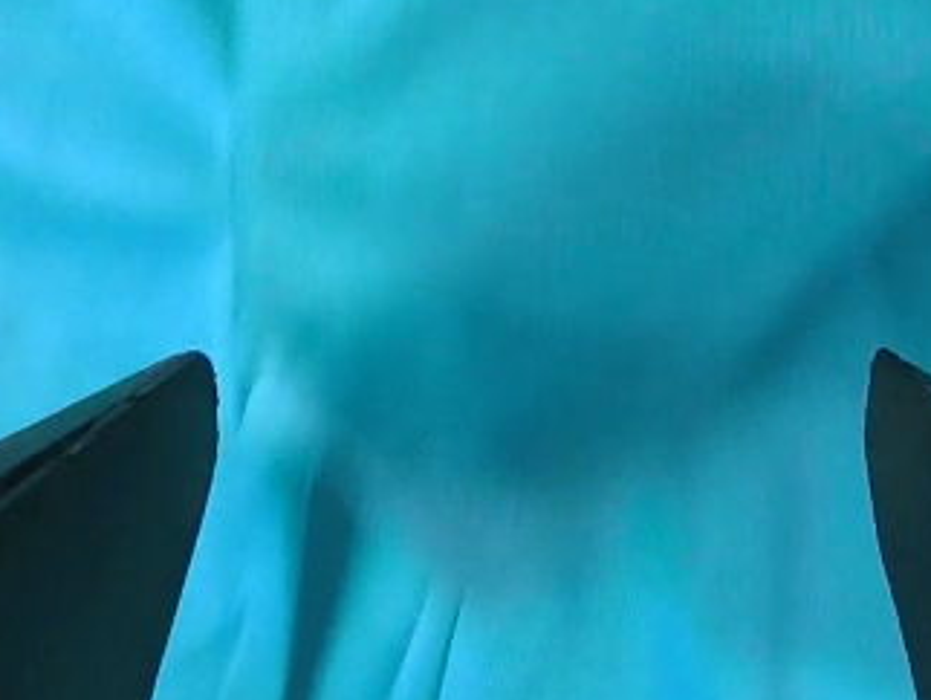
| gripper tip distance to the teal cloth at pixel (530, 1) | 5.7cm. |
